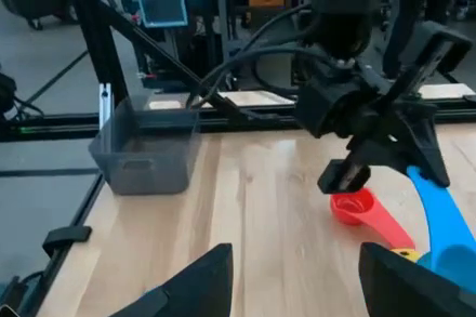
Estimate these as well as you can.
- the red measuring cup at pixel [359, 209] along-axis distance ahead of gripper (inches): 13.3
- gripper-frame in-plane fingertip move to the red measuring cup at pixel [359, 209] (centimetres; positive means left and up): [-12.0, -12.5]
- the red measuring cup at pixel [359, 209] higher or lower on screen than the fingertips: higher
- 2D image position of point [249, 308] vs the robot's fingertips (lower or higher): lower
